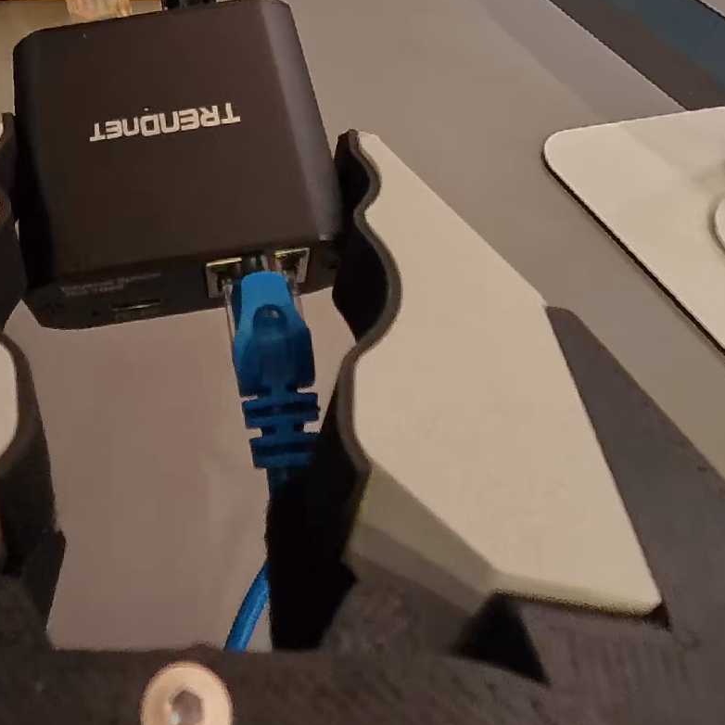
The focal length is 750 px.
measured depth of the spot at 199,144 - 114 mm
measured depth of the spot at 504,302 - 98 mm
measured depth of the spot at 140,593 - 251 mm
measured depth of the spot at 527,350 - 92 mm
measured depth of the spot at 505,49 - 503 mm
